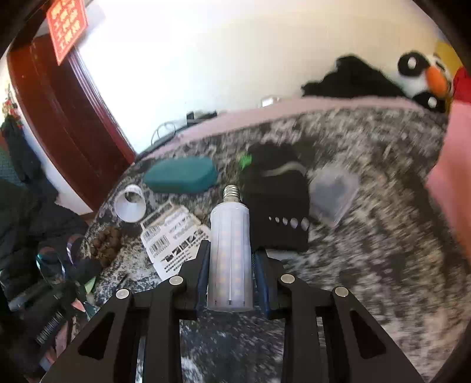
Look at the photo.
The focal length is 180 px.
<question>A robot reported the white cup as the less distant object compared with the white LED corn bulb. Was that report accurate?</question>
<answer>No.</answer>
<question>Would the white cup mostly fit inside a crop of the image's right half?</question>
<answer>No.</answer>
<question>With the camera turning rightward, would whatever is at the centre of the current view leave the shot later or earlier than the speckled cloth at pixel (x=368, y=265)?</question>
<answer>Earlier.</answer>
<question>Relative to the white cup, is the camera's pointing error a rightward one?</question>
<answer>Yes.</answer>
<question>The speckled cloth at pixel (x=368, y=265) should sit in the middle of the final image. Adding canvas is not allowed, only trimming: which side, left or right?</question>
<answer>Left.</answer>
